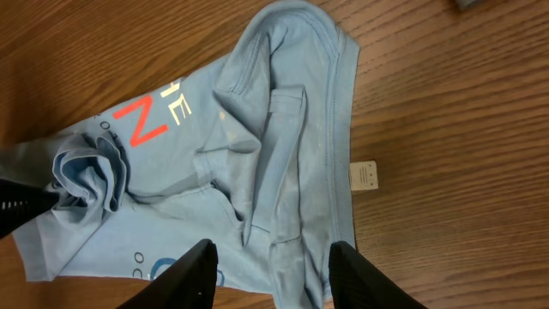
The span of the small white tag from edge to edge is 0.9 in.
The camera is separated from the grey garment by 11.0 in.
